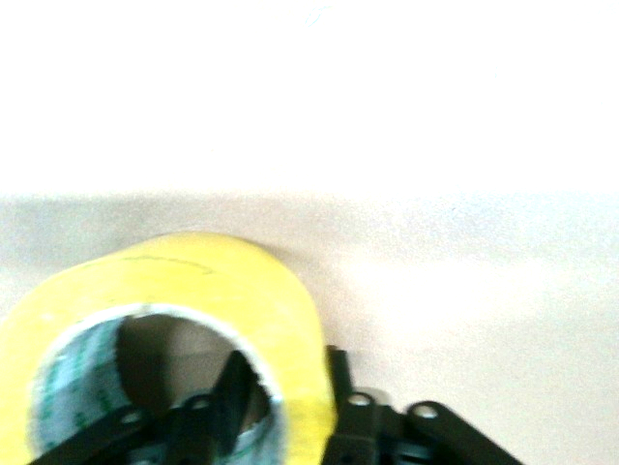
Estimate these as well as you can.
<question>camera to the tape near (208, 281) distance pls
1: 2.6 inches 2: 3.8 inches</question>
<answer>2</answer>
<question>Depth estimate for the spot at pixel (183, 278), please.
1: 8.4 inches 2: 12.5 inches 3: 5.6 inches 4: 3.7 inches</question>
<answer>4</answer>
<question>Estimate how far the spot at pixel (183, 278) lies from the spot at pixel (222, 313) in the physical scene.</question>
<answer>0.5 inches</answer>
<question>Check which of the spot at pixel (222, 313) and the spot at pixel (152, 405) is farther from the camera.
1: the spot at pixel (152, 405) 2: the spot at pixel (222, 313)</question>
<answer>1</answer>
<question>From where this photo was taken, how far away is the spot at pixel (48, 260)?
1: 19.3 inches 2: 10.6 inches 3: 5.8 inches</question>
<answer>3</answer>
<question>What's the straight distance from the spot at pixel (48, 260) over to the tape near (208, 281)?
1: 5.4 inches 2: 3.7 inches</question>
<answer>2</answer>
